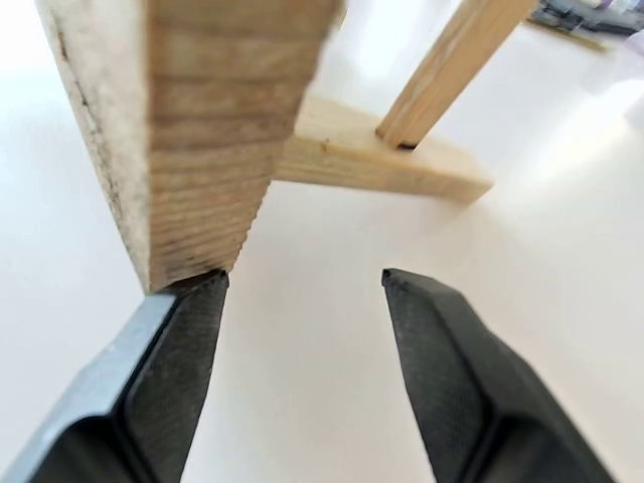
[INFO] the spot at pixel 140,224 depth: 2.8 in.
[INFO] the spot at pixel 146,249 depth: 2.9 in.
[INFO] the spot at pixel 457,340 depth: 2.4 in.
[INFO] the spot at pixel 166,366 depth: 2.4 in.
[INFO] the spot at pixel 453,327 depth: 2.5 in.
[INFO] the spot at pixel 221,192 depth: 2.7 in.
